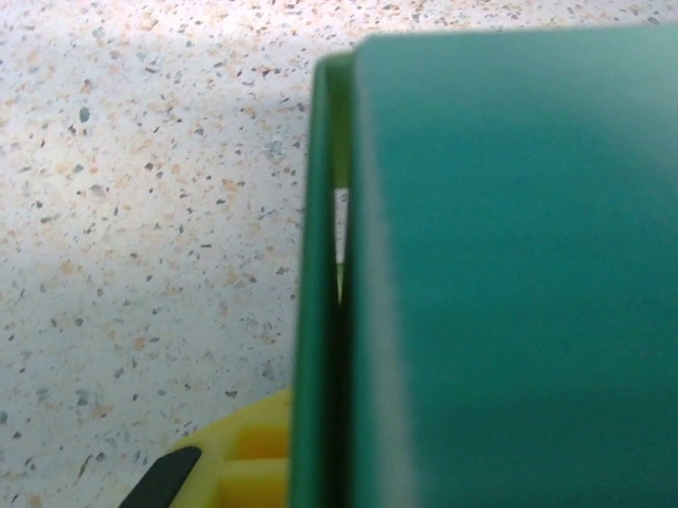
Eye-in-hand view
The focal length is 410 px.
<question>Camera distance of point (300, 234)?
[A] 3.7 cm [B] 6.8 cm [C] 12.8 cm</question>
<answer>C</answer>
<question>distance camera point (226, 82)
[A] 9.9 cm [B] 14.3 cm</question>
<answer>B</answer>
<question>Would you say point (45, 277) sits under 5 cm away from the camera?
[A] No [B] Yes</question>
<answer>A</answer>
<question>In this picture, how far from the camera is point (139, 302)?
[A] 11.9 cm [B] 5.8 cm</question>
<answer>A</answer>
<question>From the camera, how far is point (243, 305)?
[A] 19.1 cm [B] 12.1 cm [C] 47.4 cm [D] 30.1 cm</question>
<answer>B</answer>
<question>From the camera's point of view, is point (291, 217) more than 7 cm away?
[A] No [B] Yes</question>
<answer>B</answer>
